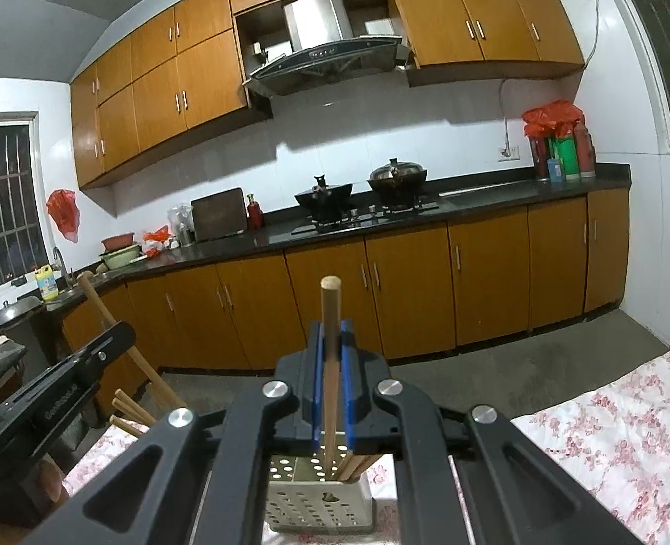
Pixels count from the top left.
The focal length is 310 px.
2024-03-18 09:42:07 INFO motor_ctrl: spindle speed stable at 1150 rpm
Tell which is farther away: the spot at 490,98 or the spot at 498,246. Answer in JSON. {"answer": "spot at 490,98"}
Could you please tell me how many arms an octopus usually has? An octopus usually has eight arms.
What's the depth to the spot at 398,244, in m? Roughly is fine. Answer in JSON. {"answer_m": 1.3}
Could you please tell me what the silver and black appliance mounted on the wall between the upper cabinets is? It is a range hood.
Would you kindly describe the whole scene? This is a kitchen with wooden cabinets above and below a dark countertop, and white tiled walls behind it. Two dark pots sit on the stove, with various bottles and bags elsewhere on the counter. In the foreground, gripper jaws hold a wooden stick over a light-coloured perforated basket on a floral cloth.
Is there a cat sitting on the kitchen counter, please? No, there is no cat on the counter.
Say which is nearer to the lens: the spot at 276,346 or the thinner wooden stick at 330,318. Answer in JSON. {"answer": "thinner wooden stick at 330,318"}
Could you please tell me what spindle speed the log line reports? 1150 rpm
